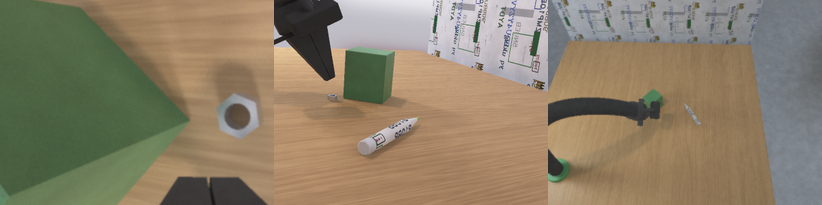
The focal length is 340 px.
Seen from the camera, of point <46, 79> and point <227, 60> the further one is point <227, 60>.
The camera sees the nut at <228, 121> at a depth of 11 centimeters.
In the real scene, the nut at <228, 121> and point <163, 139> are separated by 2 centimeters, point to point.
The distance between the lens and point <66, 40> is 11 centimeters.
The estimated distance from point <61, 57> to point <227, 60> is 5 centimeters.
